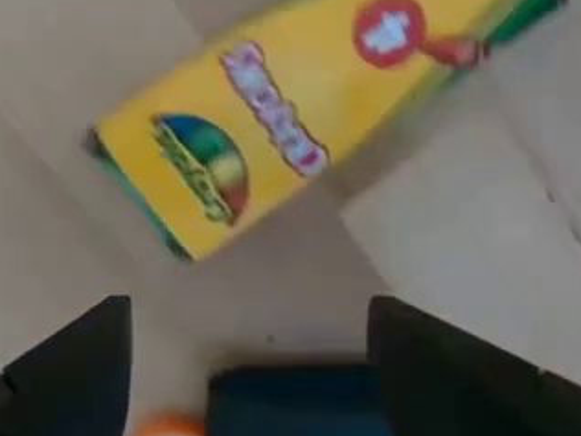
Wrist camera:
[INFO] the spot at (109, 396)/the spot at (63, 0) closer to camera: The spot at (109, 396).
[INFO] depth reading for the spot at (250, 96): 5.0 inches.
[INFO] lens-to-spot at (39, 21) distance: 5.0 inches.
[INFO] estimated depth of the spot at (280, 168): 5.1 inches.
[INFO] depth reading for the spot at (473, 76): 5.8 inches.
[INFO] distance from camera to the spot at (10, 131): 5.2 inches.
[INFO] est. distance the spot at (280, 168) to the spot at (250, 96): 0.7 inches.
